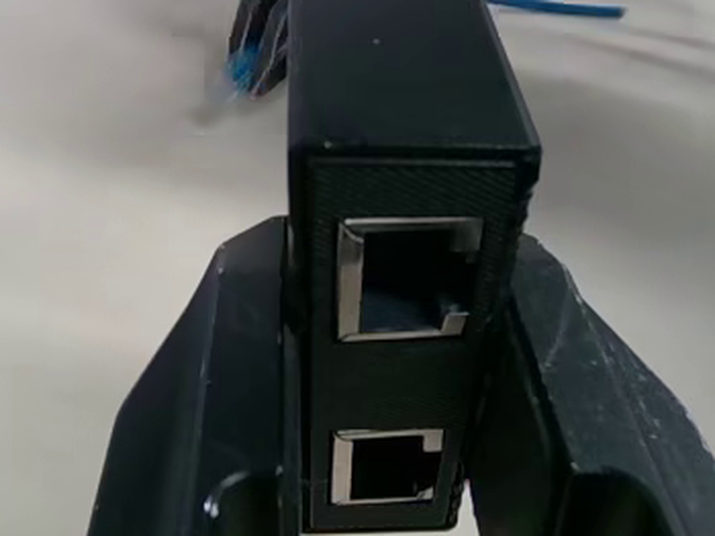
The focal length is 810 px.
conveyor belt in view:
false
lens-to-spot at pixel (334, 76) distance:
69 mm
small black box (x, y):
(401, 127)
